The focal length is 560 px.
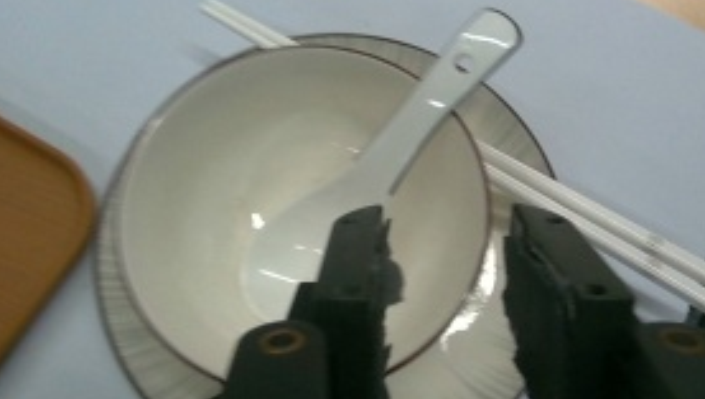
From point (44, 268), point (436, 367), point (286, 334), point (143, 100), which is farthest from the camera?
point (143, 100)

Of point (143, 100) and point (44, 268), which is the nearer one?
point (44, 268)

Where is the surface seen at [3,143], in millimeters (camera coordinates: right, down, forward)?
(-153, -24, 259)

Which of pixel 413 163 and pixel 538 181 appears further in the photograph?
pixel 538 181

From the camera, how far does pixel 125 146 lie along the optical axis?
26.3 cm

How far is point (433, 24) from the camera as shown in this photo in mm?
284

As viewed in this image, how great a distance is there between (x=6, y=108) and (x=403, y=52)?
185 millimetres

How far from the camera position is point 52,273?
0.783 feet

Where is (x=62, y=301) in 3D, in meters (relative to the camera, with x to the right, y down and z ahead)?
(-0.119, 0.042, 0.237)

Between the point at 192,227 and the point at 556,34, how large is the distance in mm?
204

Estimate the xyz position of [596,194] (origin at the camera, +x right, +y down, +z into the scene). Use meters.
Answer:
(0.115, -0.002, 0.250)

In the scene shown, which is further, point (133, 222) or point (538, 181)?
point (538, 181)

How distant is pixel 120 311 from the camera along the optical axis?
0.674ft

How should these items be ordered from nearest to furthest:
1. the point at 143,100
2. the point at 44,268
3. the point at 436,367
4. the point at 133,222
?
the point at 133,222 < the point at 436,367 < the point at 44,268 < the point at 143,100

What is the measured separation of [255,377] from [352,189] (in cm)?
13.7

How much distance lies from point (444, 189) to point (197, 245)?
0.299ft

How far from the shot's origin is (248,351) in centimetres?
6.9

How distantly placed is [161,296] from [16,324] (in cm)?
9.9

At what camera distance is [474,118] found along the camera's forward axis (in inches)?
9.54

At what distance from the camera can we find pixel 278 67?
19.6 centimetres

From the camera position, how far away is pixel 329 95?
21.0 cm

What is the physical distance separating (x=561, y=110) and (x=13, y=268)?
254mm

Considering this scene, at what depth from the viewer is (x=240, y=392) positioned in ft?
0.20
